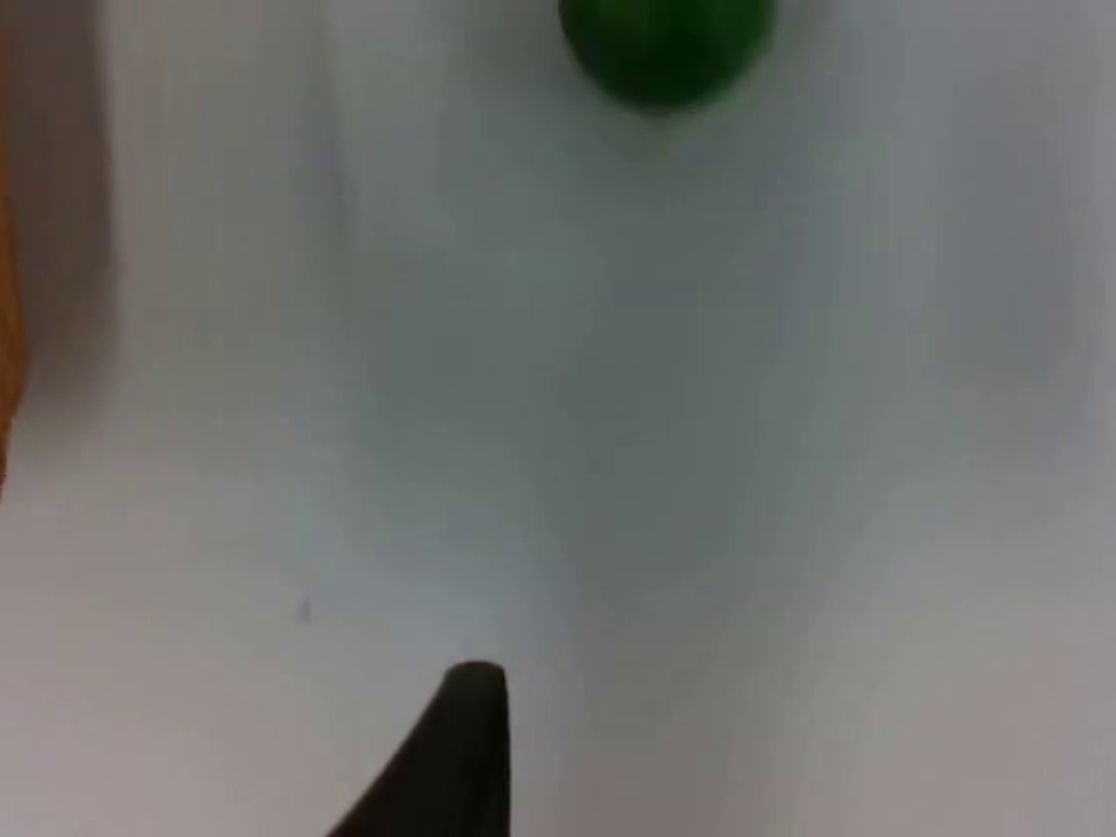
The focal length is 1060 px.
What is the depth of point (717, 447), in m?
0.244
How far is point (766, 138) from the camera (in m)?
0.238
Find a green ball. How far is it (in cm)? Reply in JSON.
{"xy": [660, 53], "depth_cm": 20.5}
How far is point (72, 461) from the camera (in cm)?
24.3
